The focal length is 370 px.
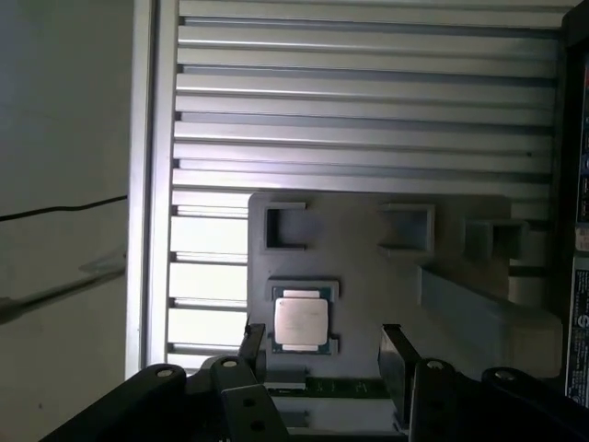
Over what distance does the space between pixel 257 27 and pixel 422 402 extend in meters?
0.305

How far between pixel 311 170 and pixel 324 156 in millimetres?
16

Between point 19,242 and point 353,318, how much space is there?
4.163 feet

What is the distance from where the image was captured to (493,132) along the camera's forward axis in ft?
0.987

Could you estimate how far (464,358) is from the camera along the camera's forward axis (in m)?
0.303

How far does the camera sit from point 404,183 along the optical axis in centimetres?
30.3

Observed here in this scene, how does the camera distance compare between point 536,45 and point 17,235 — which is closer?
point 536,45

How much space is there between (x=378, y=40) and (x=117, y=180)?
41.69 inches

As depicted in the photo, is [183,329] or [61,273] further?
[61,273]

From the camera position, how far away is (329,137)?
0.997 feet

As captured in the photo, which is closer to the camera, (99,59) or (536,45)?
(536,45)

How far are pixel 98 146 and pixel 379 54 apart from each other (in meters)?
1.102

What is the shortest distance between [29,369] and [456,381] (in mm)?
1454

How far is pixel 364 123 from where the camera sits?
303 millimetres

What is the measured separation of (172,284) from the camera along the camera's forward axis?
12.25 inches

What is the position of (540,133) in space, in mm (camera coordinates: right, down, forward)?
(204, -77, 300)

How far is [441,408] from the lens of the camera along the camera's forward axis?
0.286ft

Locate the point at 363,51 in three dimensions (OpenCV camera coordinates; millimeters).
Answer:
(57, -145, 301)

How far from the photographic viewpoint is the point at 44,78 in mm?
1144

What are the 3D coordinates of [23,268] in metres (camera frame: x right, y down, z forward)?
(-0.876, 0.139, 1.159)

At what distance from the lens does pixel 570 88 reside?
11.02 inches
